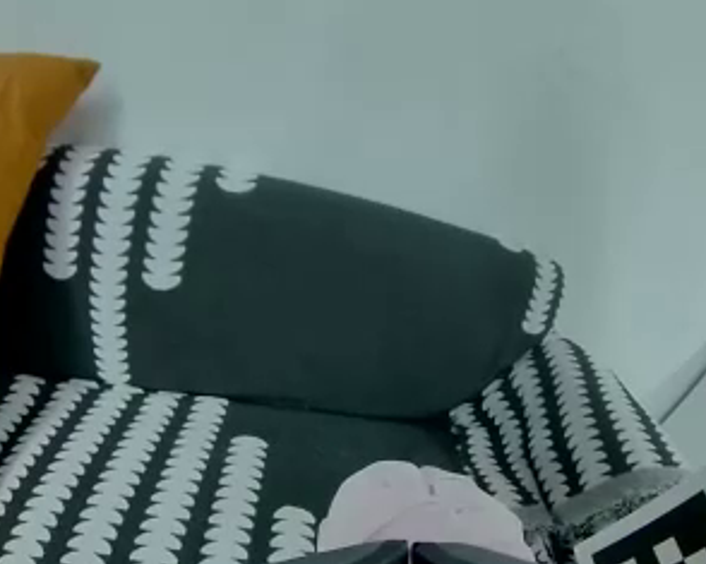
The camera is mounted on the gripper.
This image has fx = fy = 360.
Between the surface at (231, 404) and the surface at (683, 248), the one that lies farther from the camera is the surface at (683, 248).
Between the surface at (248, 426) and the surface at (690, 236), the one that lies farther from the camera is the surface at (690, 236).
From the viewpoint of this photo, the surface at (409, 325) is 0.490 m away.
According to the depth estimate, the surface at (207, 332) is 0.448 m from the camera.
